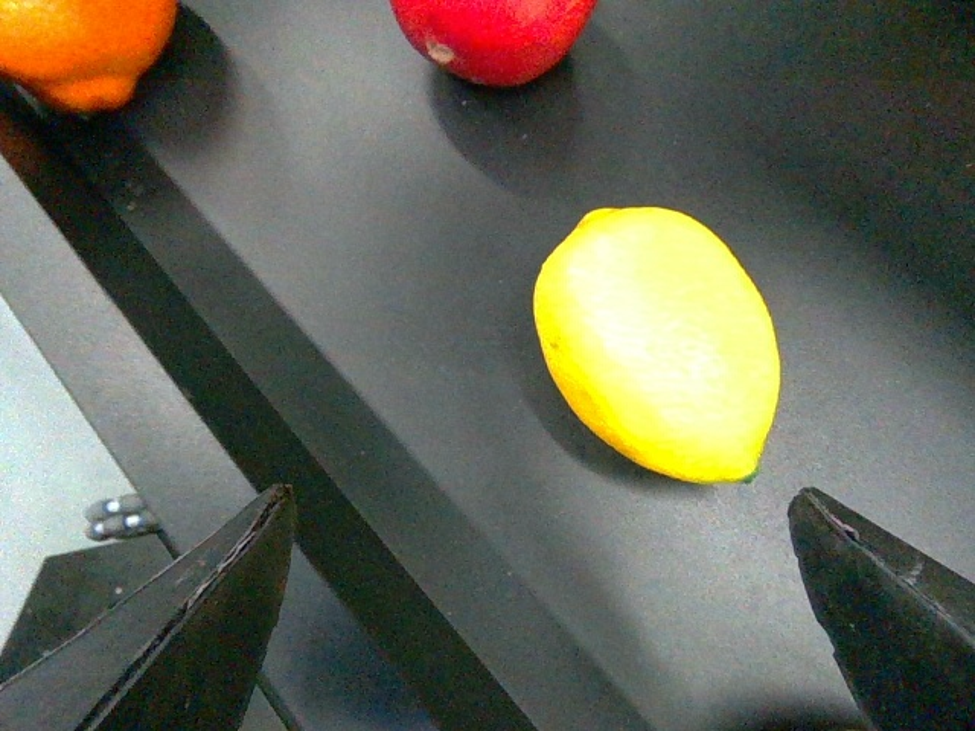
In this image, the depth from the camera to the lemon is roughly 155 mm.
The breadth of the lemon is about 63 mm.
